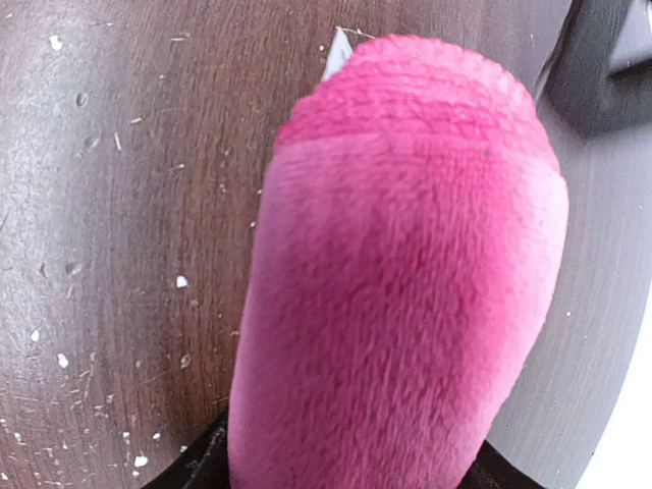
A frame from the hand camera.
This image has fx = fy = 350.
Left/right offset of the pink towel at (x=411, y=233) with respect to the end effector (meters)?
right 0.011 m

